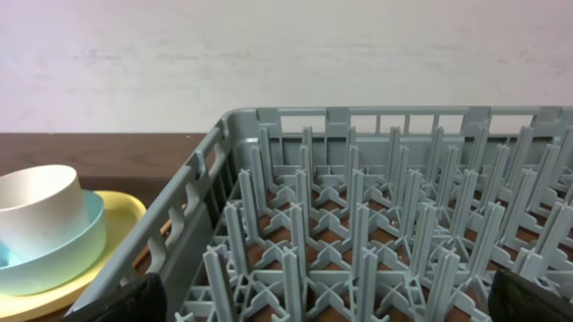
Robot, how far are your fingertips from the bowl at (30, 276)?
around 12.3 in
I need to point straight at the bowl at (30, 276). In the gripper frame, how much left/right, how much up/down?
9.8 in left, then 4.7 in down
